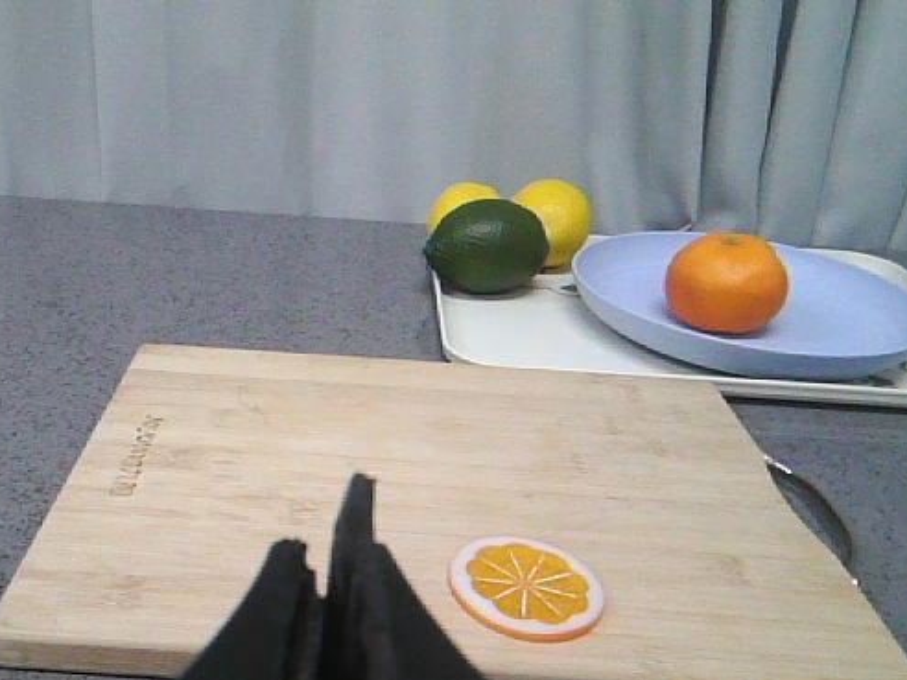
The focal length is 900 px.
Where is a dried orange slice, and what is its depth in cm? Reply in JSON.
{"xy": [518, 585], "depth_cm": 34.7}
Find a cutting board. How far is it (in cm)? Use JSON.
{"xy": [223, 452], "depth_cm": 42.5}
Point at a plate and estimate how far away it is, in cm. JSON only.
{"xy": [847, 323], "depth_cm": 62.9}
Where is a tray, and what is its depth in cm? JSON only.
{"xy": [541, 327], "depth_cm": 61.6}
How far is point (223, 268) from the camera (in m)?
0.689
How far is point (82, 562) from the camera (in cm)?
35.0
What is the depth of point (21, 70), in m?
0.760
